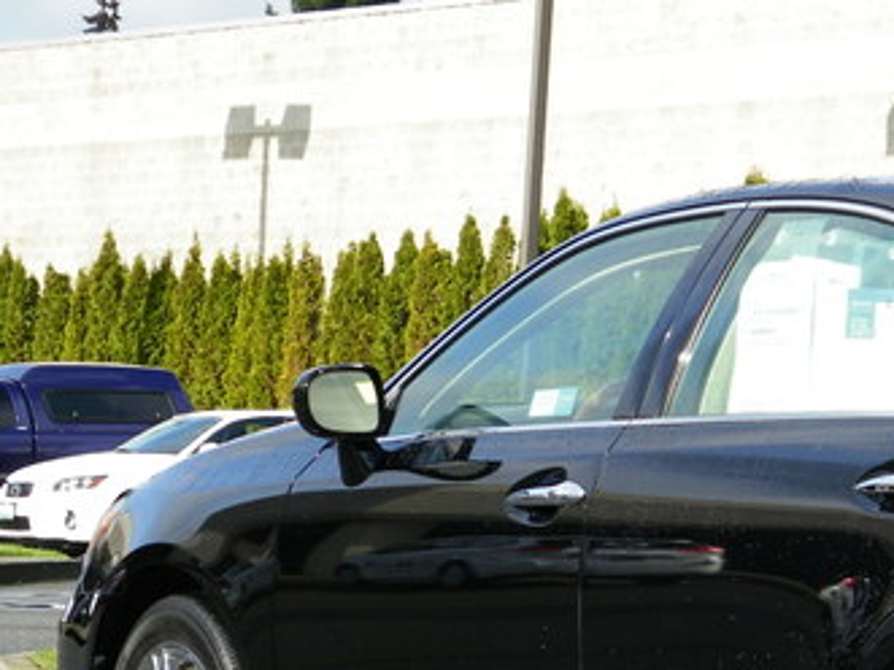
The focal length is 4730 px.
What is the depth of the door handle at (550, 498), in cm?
795.4
